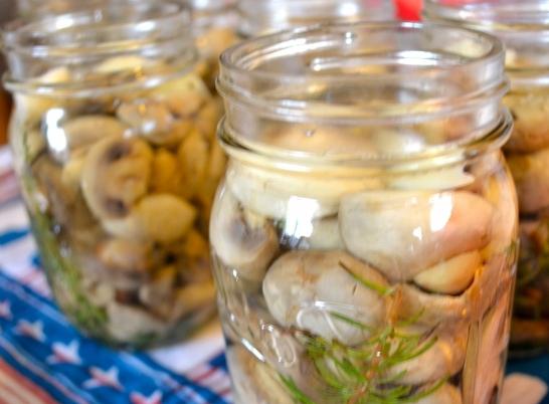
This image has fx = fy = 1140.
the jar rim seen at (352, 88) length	8.4cm.
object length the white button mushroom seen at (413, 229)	4.1cm.
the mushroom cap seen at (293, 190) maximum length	4.2cm.
